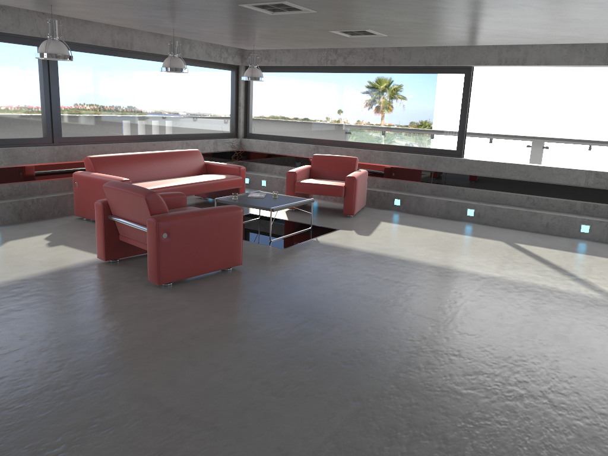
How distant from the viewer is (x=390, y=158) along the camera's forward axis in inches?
373

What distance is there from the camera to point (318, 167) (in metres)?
9.18

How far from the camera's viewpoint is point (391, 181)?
956 centimetres

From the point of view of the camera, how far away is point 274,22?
6.20m

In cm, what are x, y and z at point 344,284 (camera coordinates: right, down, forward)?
(40, 56, 523)

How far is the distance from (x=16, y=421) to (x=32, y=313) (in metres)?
1.55

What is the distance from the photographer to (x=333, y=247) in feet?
21.6

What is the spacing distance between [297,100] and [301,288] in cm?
634

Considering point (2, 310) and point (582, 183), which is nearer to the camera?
point (2, 310)

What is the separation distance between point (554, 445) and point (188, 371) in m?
2.18

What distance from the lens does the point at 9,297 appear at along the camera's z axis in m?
4.48

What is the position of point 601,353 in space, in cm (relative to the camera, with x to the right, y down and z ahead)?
(223, 94, 394)

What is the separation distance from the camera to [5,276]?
196 inches

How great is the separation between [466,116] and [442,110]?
45 centimetres

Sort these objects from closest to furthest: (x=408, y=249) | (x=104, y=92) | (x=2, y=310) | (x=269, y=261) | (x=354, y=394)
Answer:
1. (x=354, y=394)
2. (x=2, y=310)
3. (x=269, y=261)
4. (x=408, y=249)
5. (x=104, y=92)

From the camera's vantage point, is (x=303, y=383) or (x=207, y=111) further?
(x=207, y=111)

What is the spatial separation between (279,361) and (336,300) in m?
1.30

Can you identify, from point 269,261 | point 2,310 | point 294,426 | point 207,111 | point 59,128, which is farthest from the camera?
point 207,111

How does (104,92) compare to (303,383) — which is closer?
(303,383)

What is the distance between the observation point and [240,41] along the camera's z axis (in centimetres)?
821

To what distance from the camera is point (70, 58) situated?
5.82m

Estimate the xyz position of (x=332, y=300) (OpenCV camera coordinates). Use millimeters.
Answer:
(255, 658, 4760)

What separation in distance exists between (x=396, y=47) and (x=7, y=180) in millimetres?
6449
